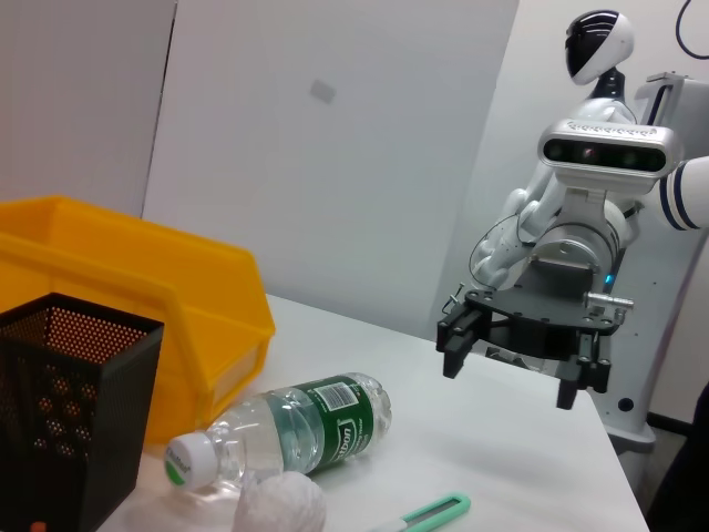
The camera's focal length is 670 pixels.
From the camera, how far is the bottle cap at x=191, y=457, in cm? About 39.0 cm
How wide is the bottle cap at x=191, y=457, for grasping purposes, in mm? About 32 mm
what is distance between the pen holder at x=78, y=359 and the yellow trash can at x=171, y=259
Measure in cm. About 24.2 cm
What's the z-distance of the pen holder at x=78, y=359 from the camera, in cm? About 32.4 cm
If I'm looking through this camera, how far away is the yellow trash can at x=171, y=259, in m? About 0.560 m
